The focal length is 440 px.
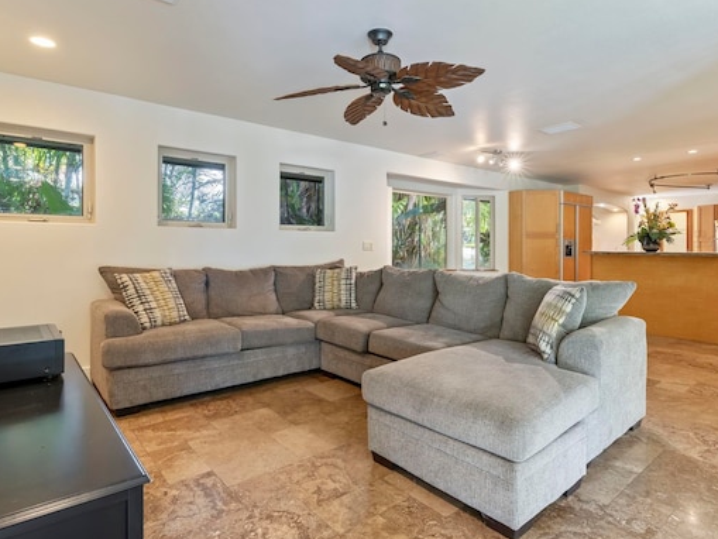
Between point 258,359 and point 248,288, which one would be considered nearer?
point 258,359

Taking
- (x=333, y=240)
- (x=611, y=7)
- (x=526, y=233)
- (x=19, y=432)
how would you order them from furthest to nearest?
(x=526, y=233) → (x=333, y=240) → (x=611, y=7) → (x=19, y=432)

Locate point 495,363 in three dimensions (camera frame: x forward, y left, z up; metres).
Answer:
(2.15, -0.68, -0.47)

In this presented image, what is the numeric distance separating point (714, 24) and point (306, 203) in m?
3.77

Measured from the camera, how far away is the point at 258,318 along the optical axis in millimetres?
3744

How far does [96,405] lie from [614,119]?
15.5ft

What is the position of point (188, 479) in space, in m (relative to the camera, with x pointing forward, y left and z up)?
(2.08, 0.80, -0.98)

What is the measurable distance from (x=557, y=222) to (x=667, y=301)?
244cm

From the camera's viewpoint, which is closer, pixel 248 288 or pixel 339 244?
pixel 248 288

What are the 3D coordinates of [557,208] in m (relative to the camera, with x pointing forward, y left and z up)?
(7.22, -3.34, 1.03)

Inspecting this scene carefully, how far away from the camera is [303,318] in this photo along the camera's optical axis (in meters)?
3.87

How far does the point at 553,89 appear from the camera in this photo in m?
3.44

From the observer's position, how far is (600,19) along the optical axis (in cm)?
238

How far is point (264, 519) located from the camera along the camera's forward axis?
1.75m

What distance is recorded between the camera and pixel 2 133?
3.40 m

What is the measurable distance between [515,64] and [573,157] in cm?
350

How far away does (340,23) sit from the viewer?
2.47 m

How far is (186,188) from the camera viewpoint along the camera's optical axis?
426cm

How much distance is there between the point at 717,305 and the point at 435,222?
375cm

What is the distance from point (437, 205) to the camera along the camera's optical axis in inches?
276

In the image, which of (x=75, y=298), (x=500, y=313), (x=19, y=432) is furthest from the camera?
(x=75, y=298)

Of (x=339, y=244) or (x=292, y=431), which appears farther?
(x=339, y=244)

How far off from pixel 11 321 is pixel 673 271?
21.5 ft
